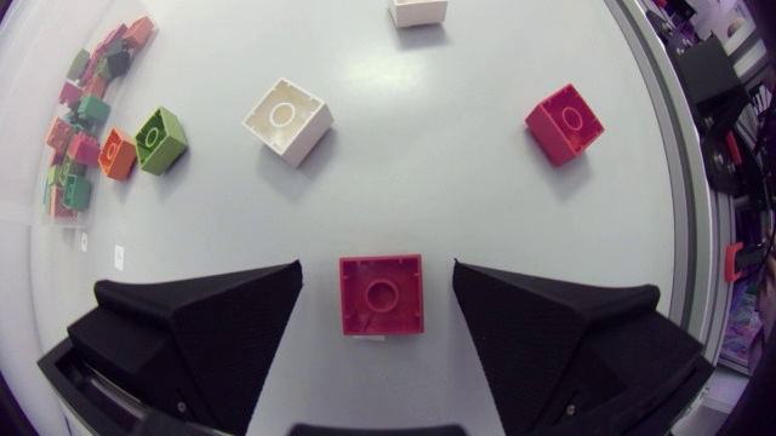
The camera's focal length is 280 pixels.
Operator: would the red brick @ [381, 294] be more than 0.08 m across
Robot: No
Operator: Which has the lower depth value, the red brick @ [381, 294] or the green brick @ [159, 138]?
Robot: The red brick
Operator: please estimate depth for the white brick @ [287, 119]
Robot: 0.121 m
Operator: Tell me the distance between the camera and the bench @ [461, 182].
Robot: 0.129 m
